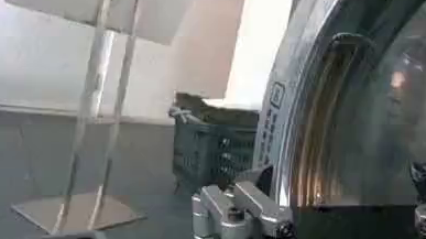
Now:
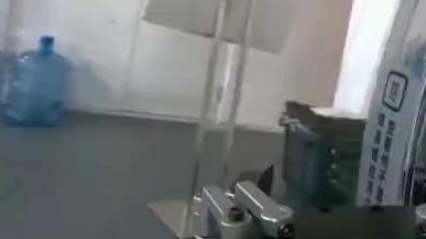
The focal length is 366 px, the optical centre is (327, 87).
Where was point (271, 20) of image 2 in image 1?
[161, 10]
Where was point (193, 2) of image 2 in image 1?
out of view
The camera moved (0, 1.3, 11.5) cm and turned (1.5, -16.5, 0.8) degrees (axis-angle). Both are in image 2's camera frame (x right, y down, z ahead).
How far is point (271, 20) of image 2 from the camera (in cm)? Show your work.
Match in image 1: (161, 10)
Lens distortion: small
With the camera's turn undone = (161, 10) rotated by (-1.5, 16.5, -0.8) degrees = (276, 27)
Disparity in y = 27 − 20 = 7 px, too small to triangulate
Estimated depth ≈ 152.5 cm
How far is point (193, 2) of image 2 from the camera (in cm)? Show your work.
Match in image 1: out of view, so can't triangulate
Estimated depth ≈ 133.6 cm
